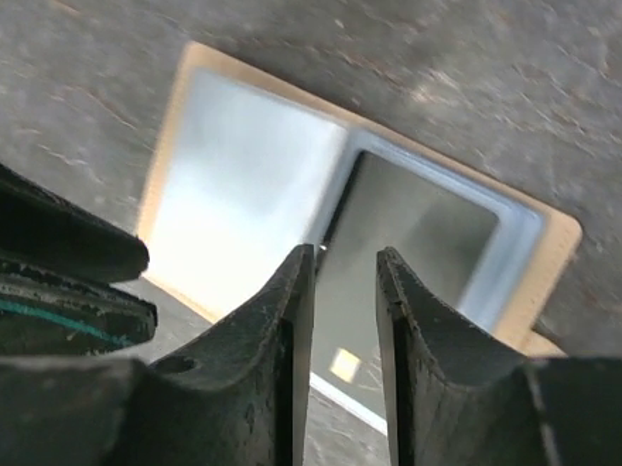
**Question:** The spot at column 44, row 355 or the spot at column 481, row 106, farther from camera?
**Answer:** The spot at column 481, row 106.

**Question:** Would you say the spot at column 499, row 355 is behind the spot at column 537, row 92, depth-wise, from the camera's view?
**Answer:** No.

**Question:** Which one is more in the foreground, the spot at column 60, row 170 or the spot at column 446, row 30?
**Answer:** The spot at column 446, row 30.

**Question:** Tell me how far into the scene the spot at column 427, row 99 sits, measured from the camera. A rough figure will do.
**Answer:** 19 centimeters.

**Question:** I'd like to know the distance between the spot at column 427, row 99 and the spot at column 481, row 106. A rough figure will do.
**Answer:** 2 centimeters.

